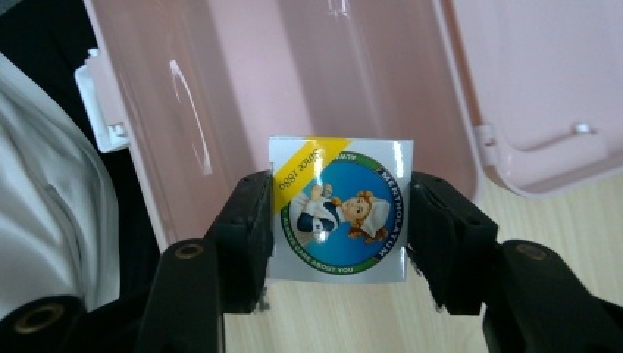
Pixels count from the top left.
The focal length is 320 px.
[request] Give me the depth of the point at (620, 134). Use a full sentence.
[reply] The distance from the camera to the point at (620, 134) is 276 mm.
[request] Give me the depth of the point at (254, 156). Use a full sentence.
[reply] The distance from the camera to the point at (254, 156) is 271 mm.
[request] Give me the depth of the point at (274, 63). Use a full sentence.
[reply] The distance from the camera to the point at (274, 63) is 266 mm.
